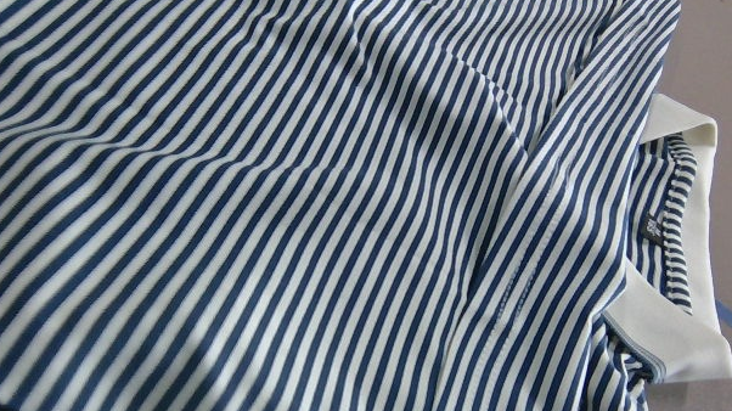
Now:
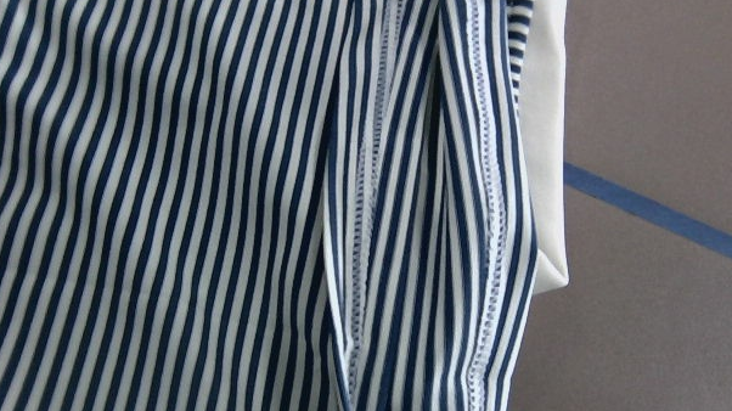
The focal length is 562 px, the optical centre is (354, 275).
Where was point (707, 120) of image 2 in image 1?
out of view
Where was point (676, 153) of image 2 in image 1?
out of view
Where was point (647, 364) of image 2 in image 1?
out of view
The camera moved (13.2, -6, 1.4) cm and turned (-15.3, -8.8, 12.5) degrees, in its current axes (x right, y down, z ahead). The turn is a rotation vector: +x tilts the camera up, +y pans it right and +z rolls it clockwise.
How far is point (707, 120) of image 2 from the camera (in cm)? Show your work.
Match in image 1: out of view, so can't triangulate
Estimated depth ≈ 25.3 cm
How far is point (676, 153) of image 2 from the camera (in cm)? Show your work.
Match in image 1: out of view, so can't triangulate
Estimated depth ≈ 24.6 cm
